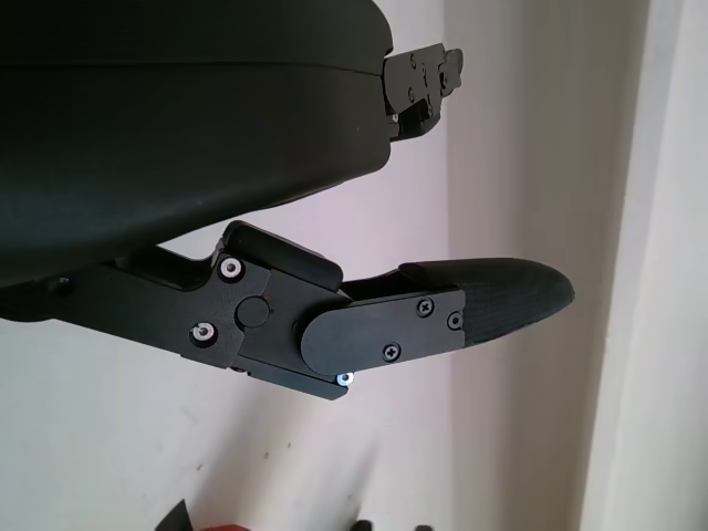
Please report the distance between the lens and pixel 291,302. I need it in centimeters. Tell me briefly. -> Looking through the camera, pixel 291,302 is about 8.1 centimeters away.
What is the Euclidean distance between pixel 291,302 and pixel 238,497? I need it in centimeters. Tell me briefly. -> In the real scene, pixel 291,302 and pixel 238,497 are separated by 16.6 centimeters, point to point.
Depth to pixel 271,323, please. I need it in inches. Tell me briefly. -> The z-distance from the camera to pixel 271,323 is 3.2 inches.
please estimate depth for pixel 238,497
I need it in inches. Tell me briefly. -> The camera sees pixel 238,497 at a depth of 8.0 inches.
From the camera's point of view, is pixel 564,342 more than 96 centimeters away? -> Nope
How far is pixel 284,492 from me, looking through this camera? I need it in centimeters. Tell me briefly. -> Relative to the camera, pixel 284,492 sits at a depth of 23.6 centimeters.
